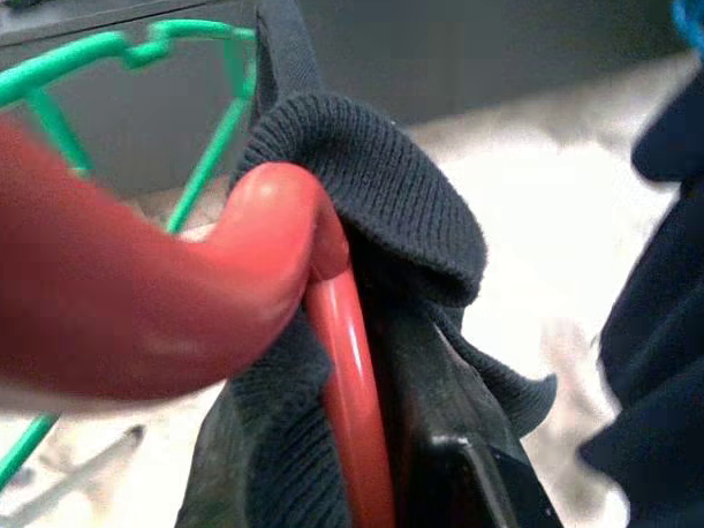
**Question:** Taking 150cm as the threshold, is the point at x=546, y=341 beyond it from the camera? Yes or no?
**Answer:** No

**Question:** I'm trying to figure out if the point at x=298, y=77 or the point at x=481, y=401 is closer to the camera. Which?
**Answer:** point at x=481, y=401

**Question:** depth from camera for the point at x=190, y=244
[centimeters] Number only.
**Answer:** 5.9

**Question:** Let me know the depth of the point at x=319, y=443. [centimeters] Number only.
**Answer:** 5.9

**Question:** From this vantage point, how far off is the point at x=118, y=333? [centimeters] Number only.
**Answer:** 4.8

